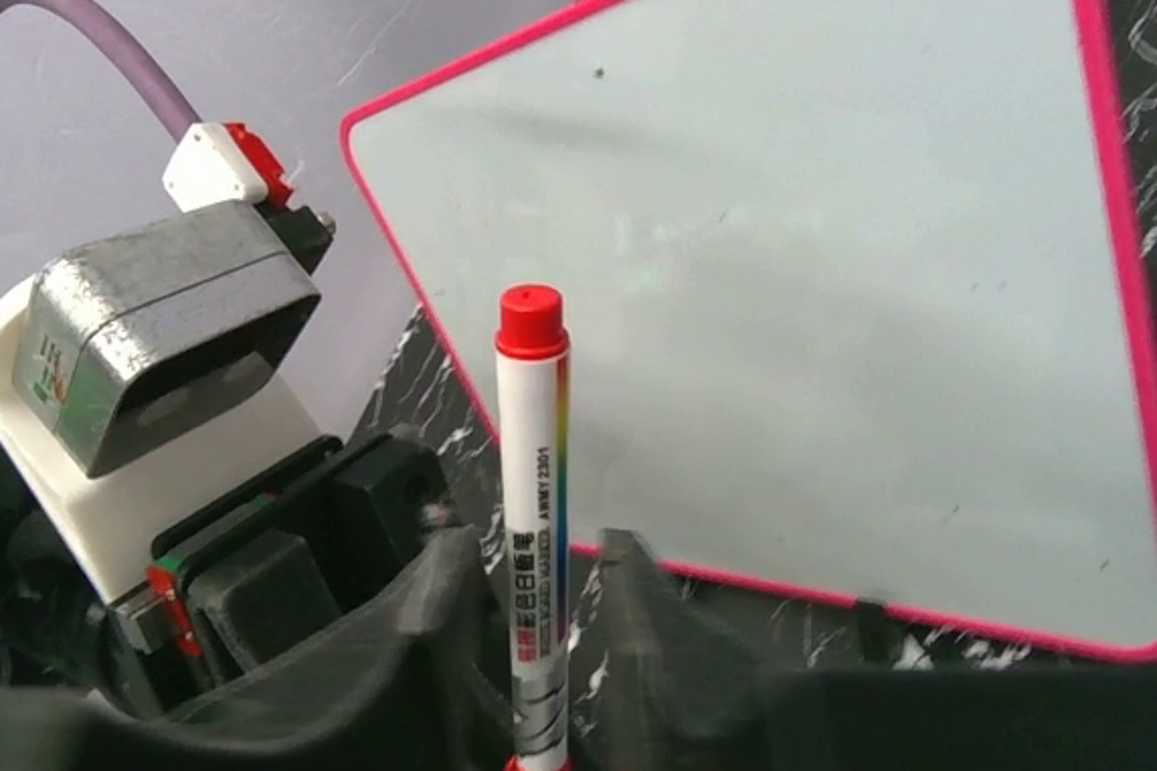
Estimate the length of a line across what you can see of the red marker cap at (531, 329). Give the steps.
Physical size ≈ 1.1 cm
Endpoints: (531, 284), (531, 359)
Apparent size = 359 − 284 = 75 px
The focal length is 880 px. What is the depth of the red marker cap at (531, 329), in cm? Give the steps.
Depth = focal length × physical size ÷ apparent size = 880 × 1.1 ÷ 75 = 12.9 cm
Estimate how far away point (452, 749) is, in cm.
11.2
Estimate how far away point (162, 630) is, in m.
0.170
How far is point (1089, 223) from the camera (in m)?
0.244
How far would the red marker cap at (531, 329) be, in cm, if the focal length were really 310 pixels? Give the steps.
Depth = focal length × physical size ÷ apparent size = 310 × 1.1 ÷ 75 = 4.5 cm
